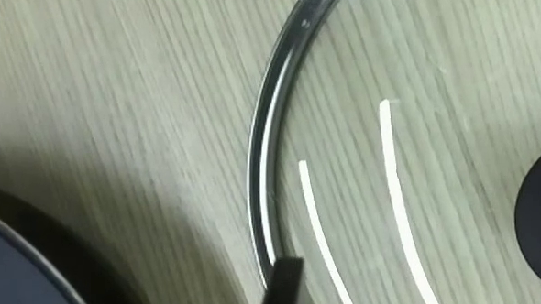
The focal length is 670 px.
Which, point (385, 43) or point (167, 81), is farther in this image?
point (167, 81)

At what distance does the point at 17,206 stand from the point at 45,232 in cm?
1.7

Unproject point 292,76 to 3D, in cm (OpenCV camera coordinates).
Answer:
(1.0, -3.2, 29.0)

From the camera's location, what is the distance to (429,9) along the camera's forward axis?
0.899 ft

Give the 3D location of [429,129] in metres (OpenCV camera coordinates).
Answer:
(0.066, -0.009, 0.277)

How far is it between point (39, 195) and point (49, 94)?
47 mm

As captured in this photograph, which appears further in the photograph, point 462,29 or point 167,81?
point 167,81

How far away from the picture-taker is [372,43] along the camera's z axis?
28.1cm

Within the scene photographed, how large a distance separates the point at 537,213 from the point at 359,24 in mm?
118

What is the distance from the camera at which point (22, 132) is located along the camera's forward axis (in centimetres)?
33.0

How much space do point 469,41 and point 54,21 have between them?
18.3cm

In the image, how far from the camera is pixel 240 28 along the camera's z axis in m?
0.296

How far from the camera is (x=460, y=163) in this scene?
27.3 cm

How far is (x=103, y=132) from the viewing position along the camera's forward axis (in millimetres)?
318

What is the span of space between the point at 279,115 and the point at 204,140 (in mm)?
37

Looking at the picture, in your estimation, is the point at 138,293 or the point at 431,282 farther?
the point at 138,293

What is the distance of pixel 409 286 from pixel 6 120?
0.200 m

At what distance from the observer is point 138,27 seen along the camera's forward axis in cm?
31.0

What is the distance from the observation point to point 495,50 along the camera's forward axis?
10.53 inches

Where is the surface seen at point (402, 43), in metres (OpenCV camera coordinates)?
(0.055, -0.045, 0.278)

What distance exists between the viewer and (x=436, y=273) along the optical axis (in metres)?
0.279
